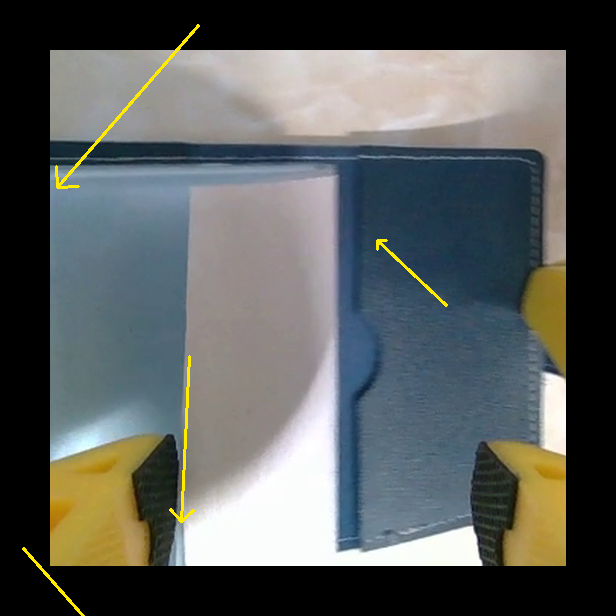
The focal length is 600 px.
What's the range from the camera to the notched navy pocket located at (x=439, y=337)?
approx. 16.0 cm
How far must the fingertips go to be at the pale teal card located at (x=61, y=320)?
approx. 5.3 cm
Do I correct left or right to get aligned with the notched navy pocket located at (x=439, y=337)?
right
